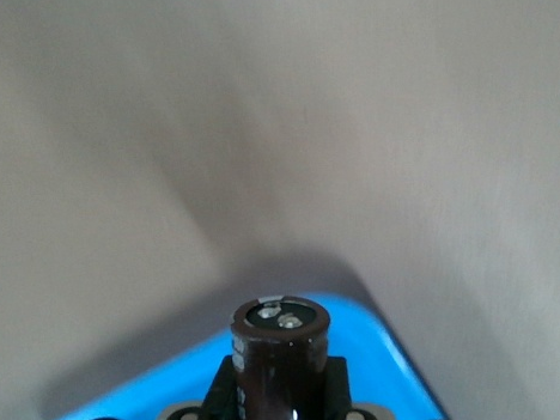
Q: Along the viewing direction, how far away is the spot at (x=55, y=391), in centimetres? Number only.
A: 28.6
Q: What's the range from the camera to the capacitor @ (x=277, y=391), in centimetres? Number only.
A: 13.3
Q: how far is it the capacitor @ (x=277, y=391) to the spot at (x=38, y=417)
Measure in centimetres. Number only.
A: 23.3
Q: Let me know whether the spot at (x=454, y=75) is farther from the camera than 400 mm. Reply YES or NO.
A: NO.
